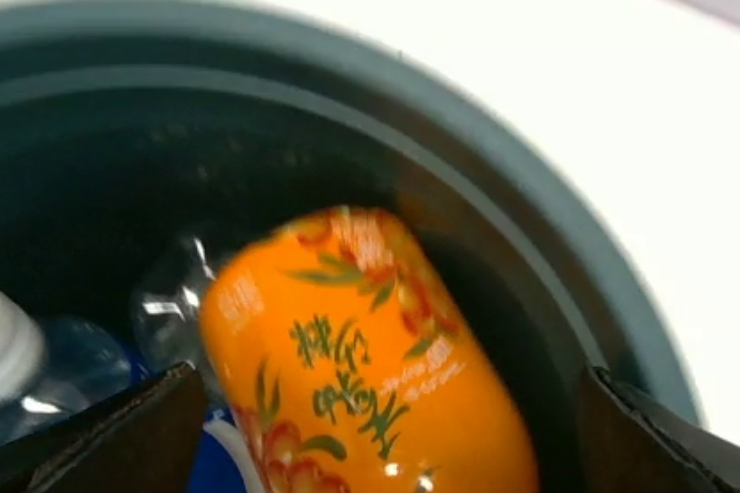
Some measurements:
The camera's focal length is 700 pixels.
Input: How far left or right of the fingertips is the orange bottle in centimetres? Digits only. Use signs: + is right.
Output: -0.2
